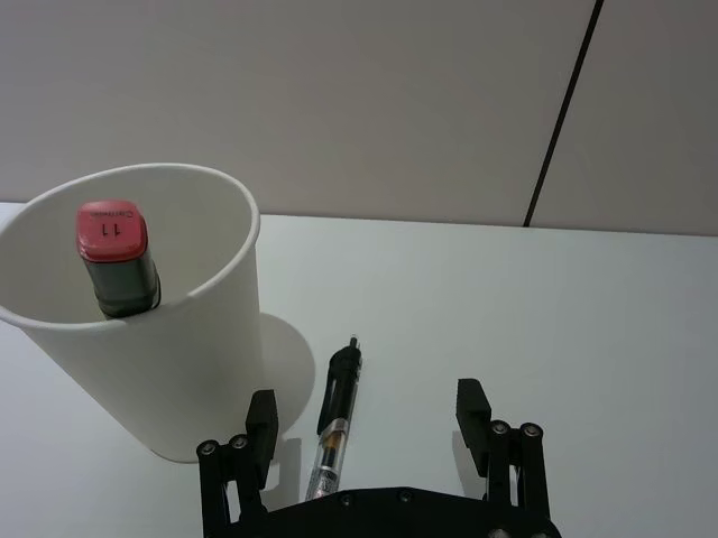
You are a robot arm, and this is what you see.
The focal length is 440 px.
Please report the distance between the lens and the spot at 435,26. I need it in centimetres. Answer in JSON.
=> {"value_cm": 25.2}
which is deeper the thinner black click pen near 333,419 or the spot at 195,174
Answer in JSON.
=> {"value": "thinner black click pen near 333,419"}
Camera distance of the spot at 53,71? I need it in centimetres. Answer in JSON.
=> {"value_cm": 27.7}
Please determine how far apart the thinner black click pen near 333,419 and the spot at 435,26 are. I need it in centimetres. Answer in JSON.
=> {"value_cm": 22.2}
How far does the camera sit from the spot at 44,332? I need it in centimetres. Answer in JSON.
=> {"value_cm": 12.1}
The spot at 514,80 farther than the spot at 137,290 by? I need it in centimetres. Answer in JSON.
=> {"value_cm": 15.9}
